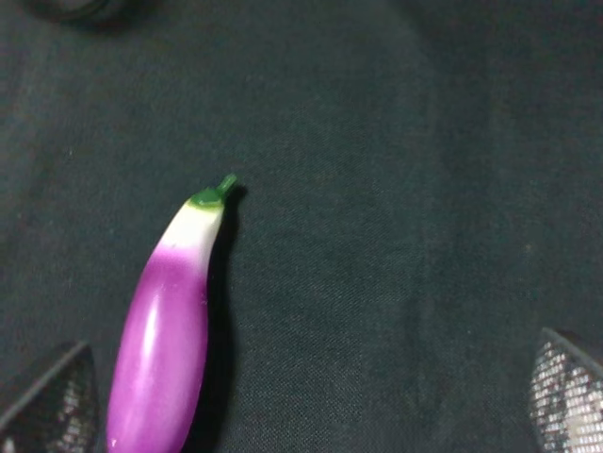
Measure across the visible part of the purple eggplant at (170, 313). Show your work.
Real size ~ 4.5 cm
Edges: (130, 306), (207, 320)
Size in the image = sqrt((207 - 130)**2 + (320 - 306)**2) = 78 px
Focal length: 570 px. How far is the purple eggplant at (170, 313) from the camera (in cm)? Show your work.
Distance = focal length * real size / size in the image = 570 * 4.5 / 78 = 32.9 cm
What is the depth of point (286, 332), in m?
0.372
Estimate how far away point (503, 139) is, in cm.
44.1
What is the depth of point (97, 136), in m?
0.423
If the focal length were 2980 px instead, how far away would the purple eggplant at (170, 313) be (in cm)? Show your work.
Distance = focal length * real size / size in the image = 2980 * 4.5 / 78 = 171.9 cm
